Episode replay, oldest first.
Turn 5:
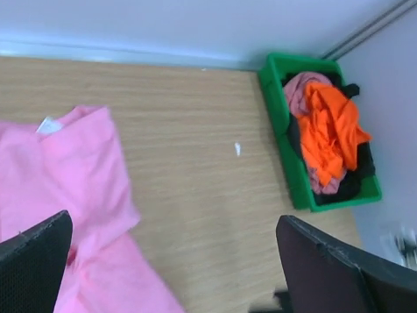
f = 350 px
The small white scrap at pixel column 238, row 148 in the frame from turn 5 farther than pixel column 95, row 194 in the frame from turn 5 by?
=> 18.9 centimetres
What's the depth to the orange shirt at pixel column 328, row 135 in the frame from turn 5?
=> 79.4 centimetres
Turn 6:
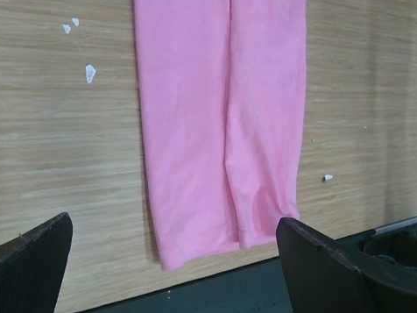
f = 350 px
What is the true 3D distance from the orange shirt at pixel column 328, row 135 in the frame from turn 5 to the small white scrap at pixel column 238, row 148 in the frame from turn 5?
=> 22.1 centimetres
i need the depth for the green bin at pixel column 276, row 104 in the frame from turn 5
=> 77.7 centimetres
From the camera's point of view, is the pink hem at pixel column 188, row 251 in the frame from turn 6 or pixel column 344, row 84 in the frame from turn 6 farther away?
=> pixel column 344, row 84 in the frame from turn 6
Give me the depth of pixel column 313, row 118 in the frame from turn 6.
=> 46.7 centimetres
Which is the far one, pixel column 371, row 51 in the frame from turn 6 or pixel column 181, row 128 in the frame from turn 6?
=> pixel column 371, row 51 in the frame from turn 6
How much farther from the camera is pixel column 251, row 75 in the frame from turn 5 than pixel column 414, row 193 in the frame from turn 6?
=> 20.1 centimetres
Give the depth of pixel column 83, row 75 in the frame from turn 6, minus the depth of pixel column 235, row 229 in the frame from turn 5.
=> -35.1 centimetres
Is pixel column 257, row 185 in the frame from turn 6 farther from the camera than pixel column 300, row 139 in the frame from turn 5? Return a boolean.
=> false
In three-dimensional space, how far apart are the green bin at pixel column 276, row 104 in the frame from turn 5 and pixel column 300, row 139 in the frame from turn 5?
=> 10.2 centimetres
